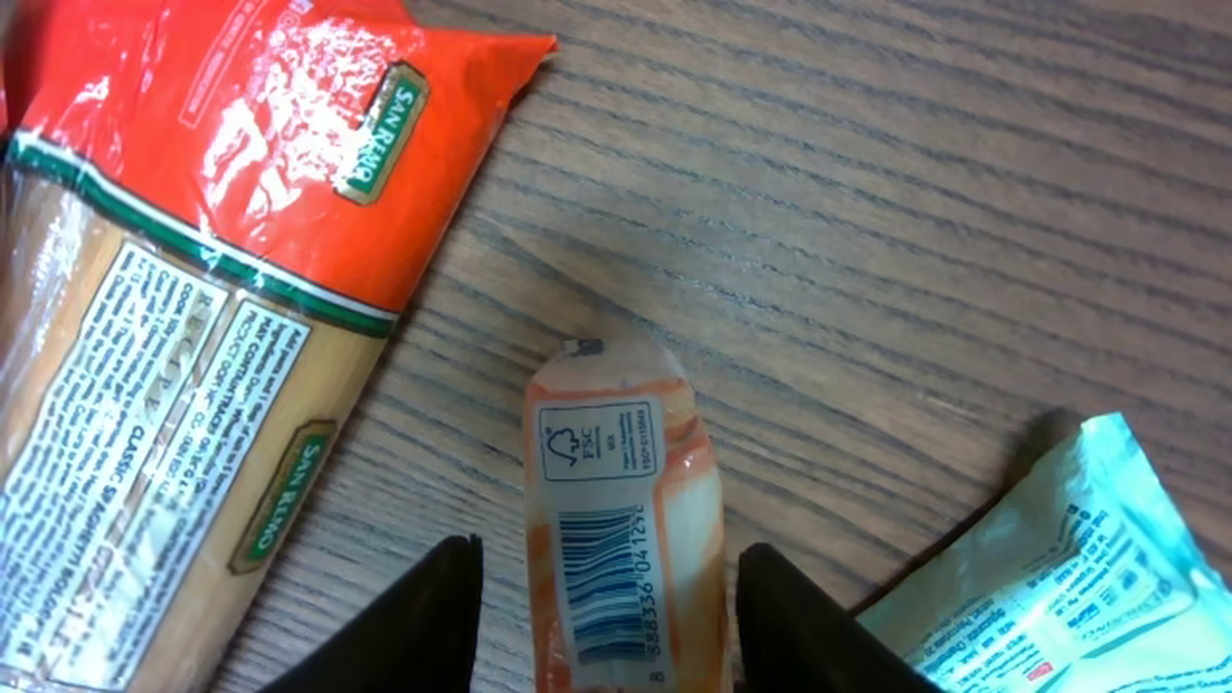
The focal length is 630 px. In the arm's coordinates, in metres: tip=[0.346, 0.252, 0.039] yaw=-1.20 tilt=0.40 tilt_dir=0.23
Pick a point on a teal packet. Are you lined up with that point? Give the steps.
Teal packet: pixel (1078, 559)
Where the gripper would land: (609, 573)
Gap right in the picture ≈ 0.088 m
Gap up in the picture ≈ -0.005 m, ignoring height (the point only appears above the landing spot because of the viewpoint)
Picture right, in the arm's axes = (cos(yaw), sin(yaw)) = (cos(-1.20), sin(-1.20)) = (0.362, -0.932)
Picture up, in the arm's axes = (-sin(yaw), cos(yaw)) = (0.932, 0.362)
Move = gap right × picture right + gap up × picture up = 0.088 × (0.362, -0.932) + (-0.005) × (0.932, 0.362) = (0.027, -0.084) m
Target = tip + move = (0.346, 0.252) + (0.027, -0.084) = (0.373, 0.168) m
Distance to move = √(0.027² + (-0.084)²) = 0.088 m
Lined up (within 0.02 m)? 0.088 ≥ 0.02, so no
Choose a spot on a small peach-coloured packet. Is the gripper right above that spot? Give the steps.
Small peach-coloured packet: pixel (626, 443)
Where the gripper would land: (609, 573)
Gap right in the picture ≈ 0.002 m
Gap up in the picture ≈ 0.021 m
Picture right, in the arm's axes = (cos(yaw), sin(yaw)) = (cos(-1.20), sin(-1.20)) = (0.362, -0.932)
Picture up, in the arm's axes = (-sin(yaw), cos(yaw)) = (0.932, 0.362)
Move = gap right × picture right + gap up × picture up = 0.002 × (0.362, -0.932) + 0.021 × (0.932, 0.362) = (0.020, 0.006) m
Target = tip + move = (0.346, 0.252) + (0.020, 0.006) = (0.366, 0.258) m
Distance to move = √(0.020² + 0.006²) = 0.021 m
Lined up (within 0.02 m)? 0.021 ≥ 0.02, so no
